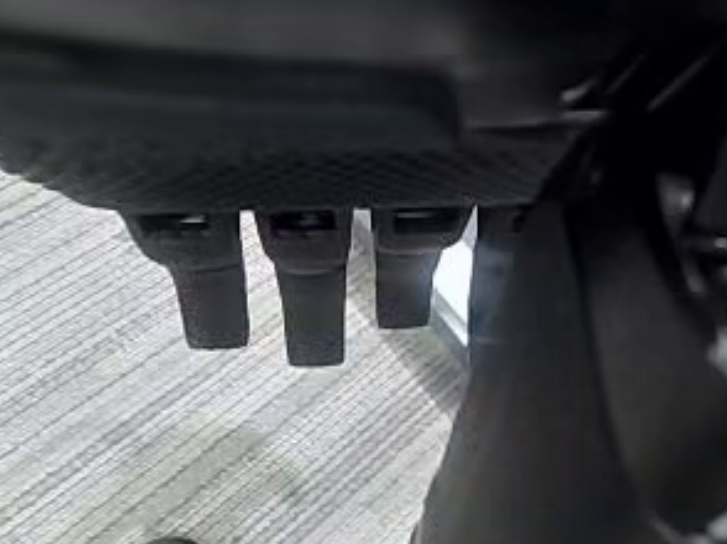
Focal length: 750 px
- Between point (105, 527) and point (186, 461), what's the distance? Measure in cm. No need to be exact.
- Around 7 cm
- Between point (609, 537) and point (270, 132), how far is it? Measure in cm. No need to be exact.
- Around 5 cm
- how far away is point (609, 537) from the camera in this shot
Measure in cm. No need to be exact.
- Around 6 cm
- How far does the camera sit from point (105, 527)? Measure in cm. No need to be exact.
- Around 56 cm
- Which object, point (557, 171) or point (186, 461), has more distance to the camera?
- Point (186, 461)
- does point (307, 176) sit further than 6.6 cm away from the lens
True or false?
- True
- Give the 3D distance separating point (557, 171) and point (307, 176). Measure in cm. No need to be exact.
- Around 3 cm
